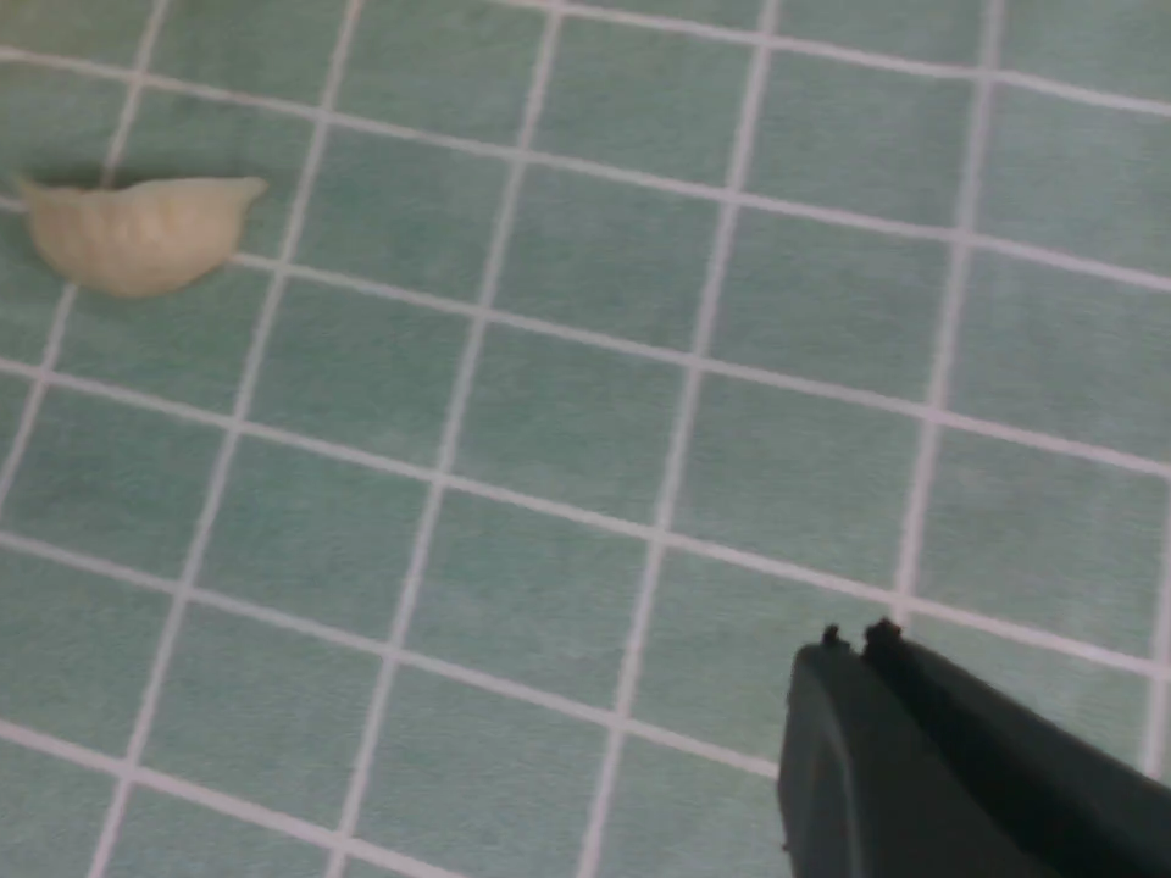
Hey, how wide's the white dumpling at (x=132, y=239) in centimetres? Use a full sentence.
To grasp the white dumpling at (x=132, y=239), the gripper must open about 2.5 cm.
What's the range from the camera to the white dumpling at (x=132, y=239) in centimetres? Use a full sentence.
The camera's distance to the white dumpling at (x=132, y=239) comes out to 23.6 cm.
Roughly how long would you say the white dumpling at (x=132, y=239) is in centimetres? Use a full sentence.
The actual length of the white dumpling at (x=132, y=239) is close to 4.5 cm.
